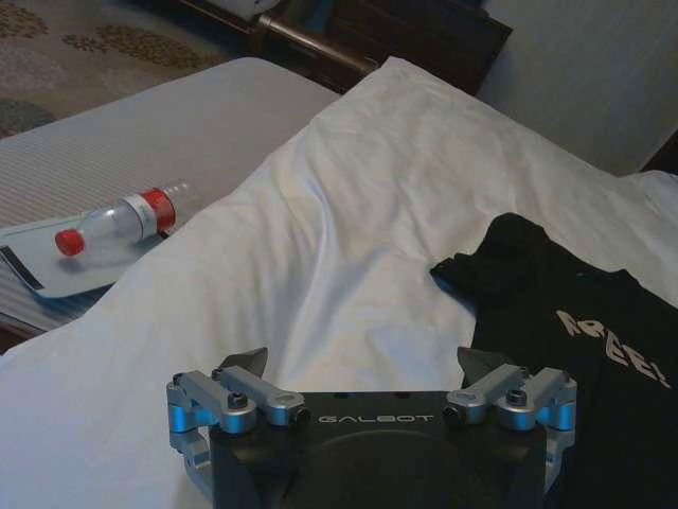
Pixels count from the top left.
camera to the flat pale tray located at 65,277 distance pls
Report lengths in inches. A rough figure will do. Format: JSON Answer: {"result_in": 20}
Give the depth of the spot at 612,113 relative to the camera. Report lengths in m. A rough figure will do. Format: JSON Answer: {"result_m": 3.18}
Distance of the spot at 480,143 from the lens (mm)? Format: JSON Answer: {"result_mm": 1044}
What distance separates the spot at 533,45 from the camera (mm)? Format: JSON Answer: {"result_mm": 3052}
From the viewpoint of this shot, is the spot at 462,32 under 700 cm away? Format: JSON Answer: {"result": true}
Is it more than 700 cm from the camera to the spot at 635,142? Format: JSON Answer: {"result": false}
